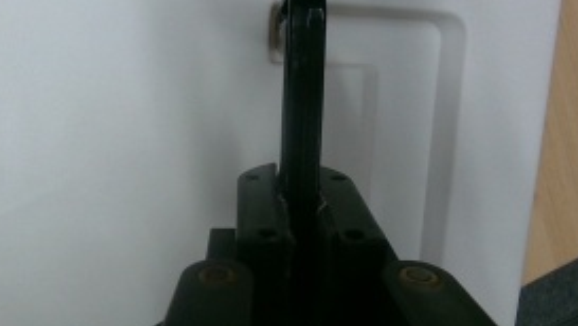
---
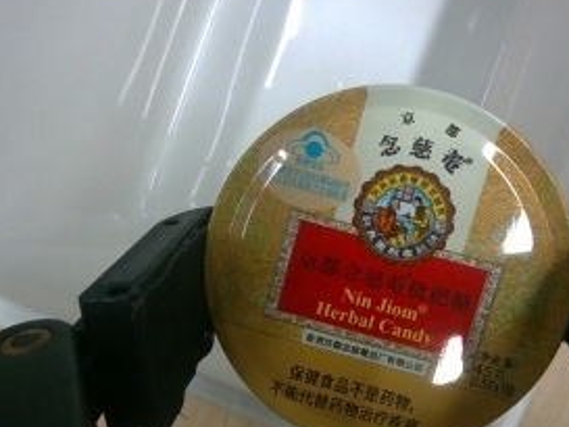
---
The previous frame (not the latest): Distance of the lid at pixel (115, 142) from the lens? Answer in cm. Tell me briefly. Approximately 16.9 cm.
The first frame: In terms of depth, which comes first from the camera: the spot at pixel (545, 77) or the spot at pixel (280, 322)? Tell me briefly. The spot at pixel (280, 322) sits closer.
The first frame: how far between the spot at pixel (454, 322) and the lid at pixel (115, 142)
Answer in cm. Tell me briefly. They're about 14.0 cm apart.
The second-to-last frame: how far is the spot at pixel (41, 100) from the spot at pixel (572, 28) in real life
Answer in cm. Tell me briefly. Somewhere around 22.8 cm.
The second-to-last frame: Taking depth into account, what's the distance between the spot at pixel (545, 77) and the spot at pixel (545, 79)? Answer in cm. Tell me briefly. I'd say 0.1 cm.
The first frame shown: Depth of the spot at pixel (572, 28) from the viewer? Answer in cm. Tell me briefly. It's 22.2 cm away.
